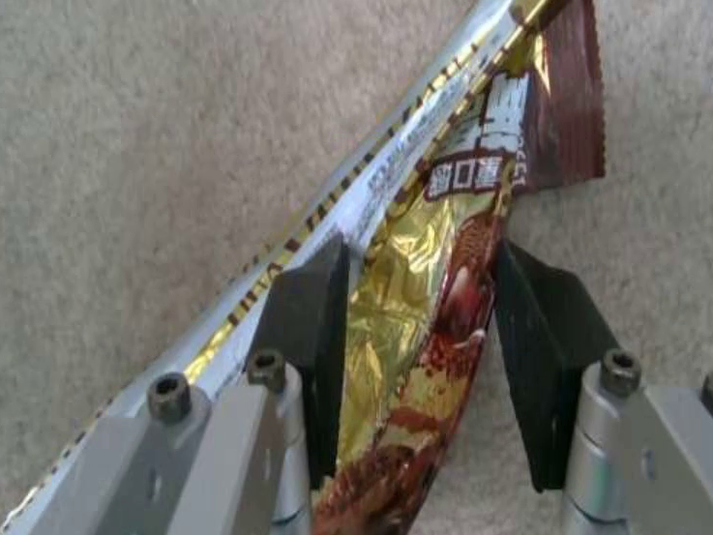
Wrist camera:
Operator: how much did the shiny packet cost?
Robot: Can't tell the price from the photo.
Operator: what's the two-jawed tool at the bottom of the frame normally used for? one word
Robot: Gripping
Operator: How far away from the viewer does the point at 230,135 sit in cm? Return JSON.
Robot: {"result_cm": 14.6}
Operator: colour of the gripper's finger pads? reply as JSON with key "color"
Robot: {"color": "black"}
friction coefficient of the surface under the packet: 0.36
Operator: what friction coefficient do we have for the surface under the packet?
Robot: It's 0.36.
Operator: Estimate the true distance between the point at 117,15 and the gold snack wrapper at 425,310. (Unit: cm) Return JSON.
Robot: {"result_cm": 12.0}
